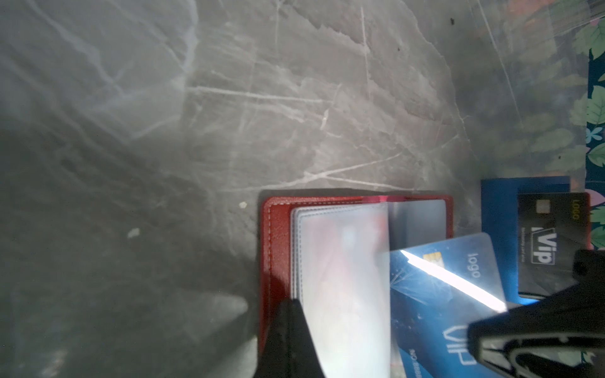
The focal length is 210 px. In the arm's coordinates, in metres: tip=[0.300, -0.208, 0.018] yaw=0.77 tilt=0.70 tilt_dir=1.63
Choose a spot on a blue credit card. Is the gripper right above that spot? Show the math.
Blue credit card: at (442, 288)
Where the gripper would land: (282, 305)
Offset right in the picture ≈ 0.086 m
Offset up in the picture ≈ 0.001 m
Picture right, in the arm's axes = (cos(yaw), sin(yaw)) = (cos(0.77), sin(0.77)) = (0.718, 0.696)
Picture up, in the arm's axes = (-sin(yaw), cos(yaw)) = (-0.696, 0.718)
Move = offset right * picture right + offset up * picture up = 0.086 * (0.718, 0.696) + 0.001 * (-0.696, 0.718) = (0.061, 0.061) m
New position = tip + move = (0.300, -0.208) + (0.061, 0.061) = (0.361, -0.147) m
Length of the move = sqrt(0.061^2 + 0.061^2) = 0.086 m
Lined up (within 0.02 m)? 0.086 >= 0.02, so no
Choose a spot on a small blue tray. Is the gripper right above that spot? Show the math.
Small blue tray: at (498, 209)
Where the gripper would land: (282, 305)
Offset right in the picture ≈ 0.219 m
Offset up in the picture ≈ 0.039 m
Picture right, in the arm's axes = (cos(yaw), sin(yaw)) = (cos(0.77), sin(0.77)) = (0.718, 0.696)
Picture up, in the arm's axes = (-sin(yaw), cos(yaw)) = (-0.696, 0.718)
Move = offset right * picture right + offset up * picture up = 0.219 * (0.718, 0.696) + 0.039 * (-0.696, 0.718) = (0.130, 0.180) m
New position = tip + move = (0.300, -0.208) + (0.130, 0.180) = (0.430, -0.028) m
Length of the move = sqrt(0.130^2 + 0.180^2) = 0.222 m
Lined up (within 0.02 m)? 0.222 >= 0.02, so no
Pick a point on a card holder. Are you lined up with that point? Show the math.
Card holder: at (279, 229)
Where the gripper would land: (282, 305)
Offset right in the picture ≈ -0.005 m
Offset up in the picture ≈ 0.035 m
Picture right, in the arm's axes = (cos(yaw), sin(yaw)) = (cos(0.77), sin(0.77)) = (0.718, 0.696)
Picture up, in the arm's axes = (-sin(yaw), cos(yaw)) = (-0.696, 0.718)
Move = offset right * picture right + offset up * picture up = -0.005 * (0.718, 0.696) + 0.035 * (-0.696, 0.718) = (-0.028, 0.022) m
New position = tip + move = (0.300, -0.208) + (-0.028, 0.022) = (0.272, -0.186) m
Length of the move = sqrt((-0.028)^2 + 0.022^2) = 0.036 m
Lined up (within 0.02 m)? 0.036 >= 0.02, so no
